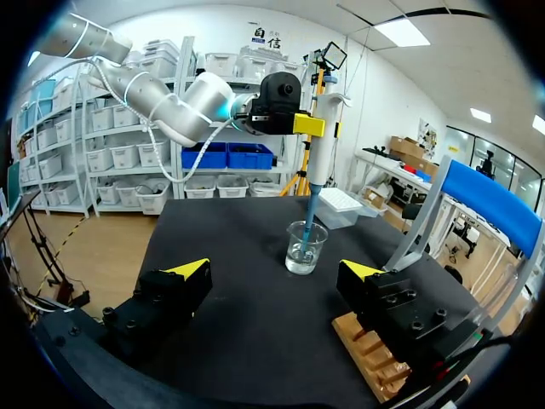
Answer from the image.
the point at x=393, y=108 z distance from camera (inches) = 98.8
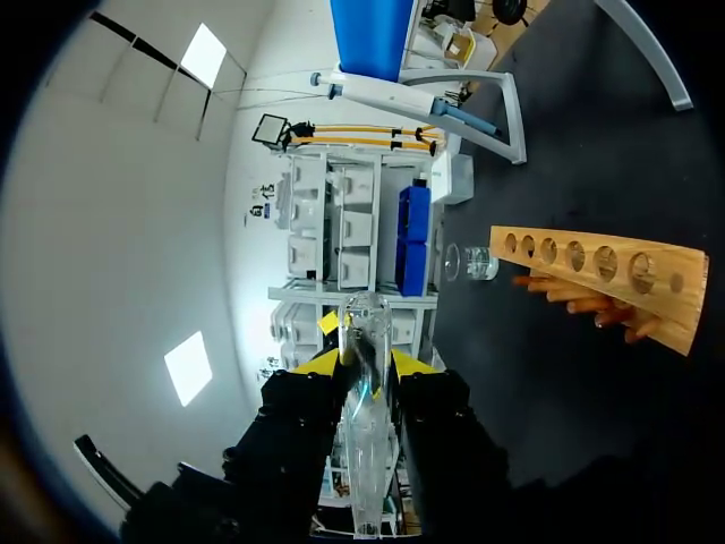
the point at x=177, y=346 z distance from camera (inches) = 61.1
